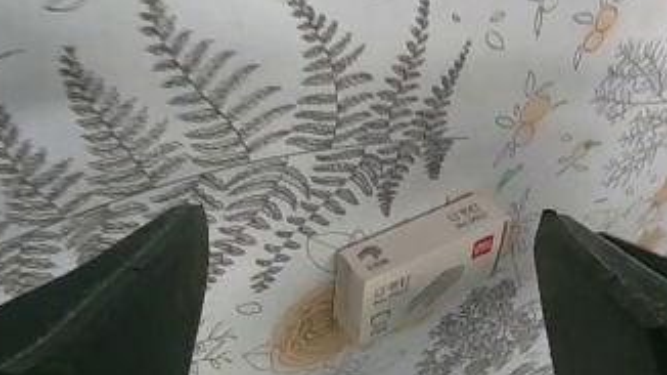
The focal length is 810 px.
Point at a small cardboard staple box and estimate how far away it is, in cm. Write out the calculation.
Location: (420, 265)
Edge pixels: (334, 305), (506, 228)
Size in the image = sqrt((506 - 334)^2 + (305 - 228)^2) = 188 px
Real size: about 6.1 cm
Depth = focal length * real size / size in the image = 810 * 6.1 / 188 = 26.3 cm
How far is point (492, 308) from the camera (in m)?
0.328
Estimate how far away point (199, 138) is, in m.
0.189
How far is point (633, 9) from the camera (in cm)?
26.3
